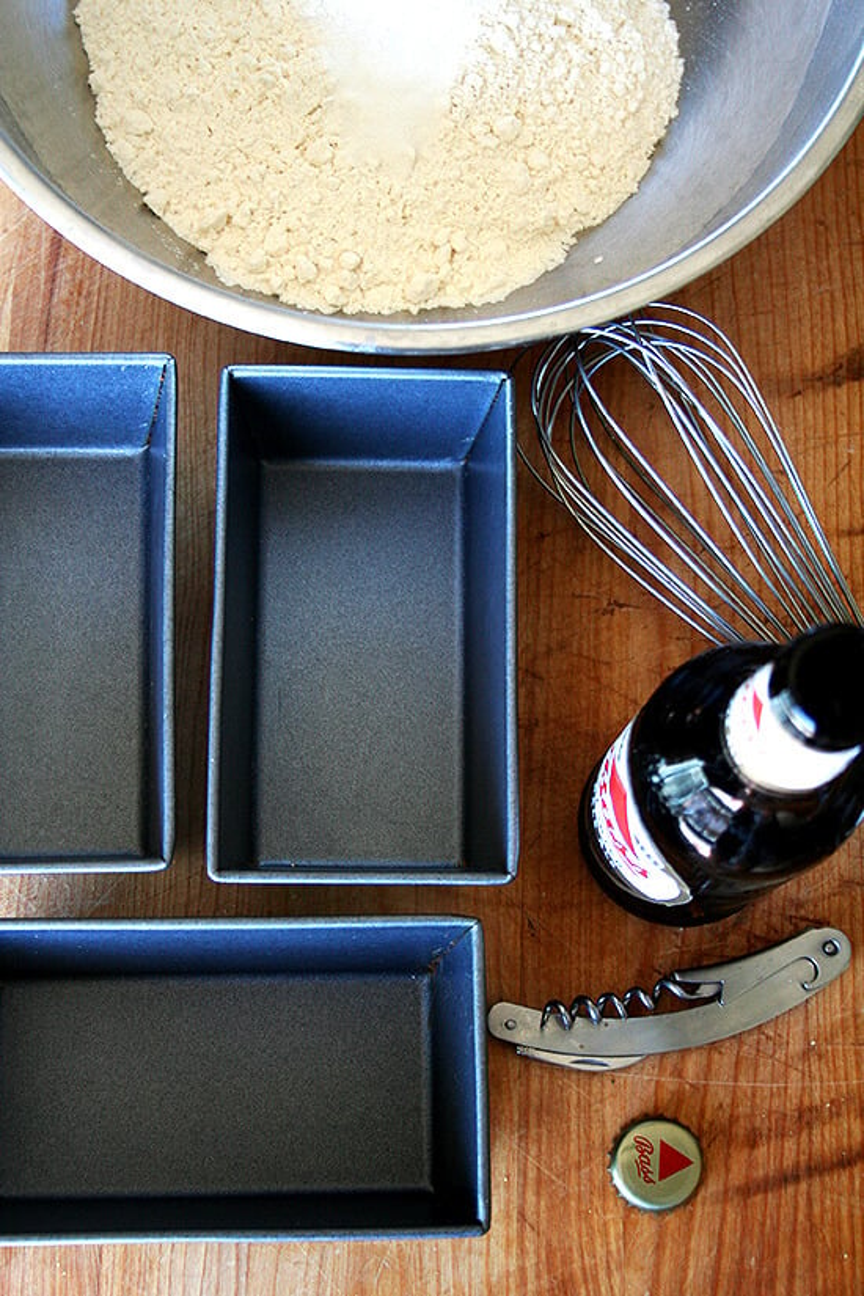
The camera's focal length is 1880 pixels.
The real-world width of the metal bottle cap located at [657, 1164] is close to 3.0 cm.
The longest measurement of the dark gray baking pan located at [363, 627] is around 17.0 cm.
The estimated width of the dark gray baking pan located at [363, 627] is 9.8 cm.
